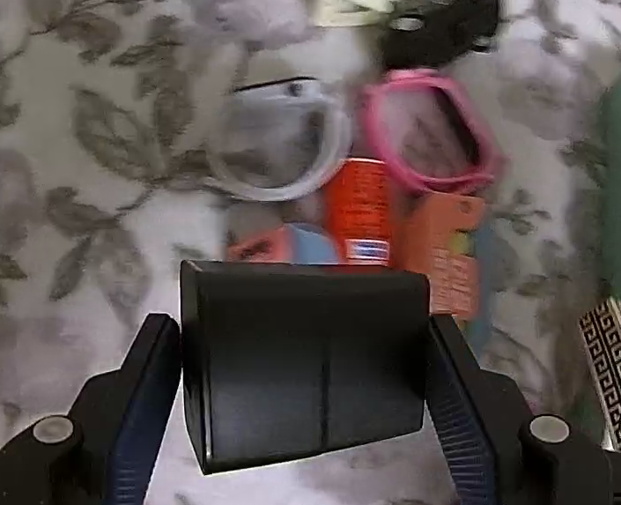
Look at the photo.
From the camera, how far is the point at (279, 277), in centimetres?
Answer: The point at (279, 277) sits about 10.1 centimetres away.
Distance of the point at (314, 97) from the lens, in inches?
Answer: Its depth is about 8.0 inches.
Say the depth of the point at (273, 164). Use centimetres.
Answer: Its depth is about 22.6 centimetres.
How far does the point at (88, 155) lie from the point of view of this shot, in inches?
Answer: Maybe 8.5 inches.
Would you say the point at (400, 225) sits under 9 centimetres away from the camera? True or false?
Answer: False.
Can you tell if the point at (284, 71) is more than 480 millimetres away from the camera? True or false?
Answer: False.
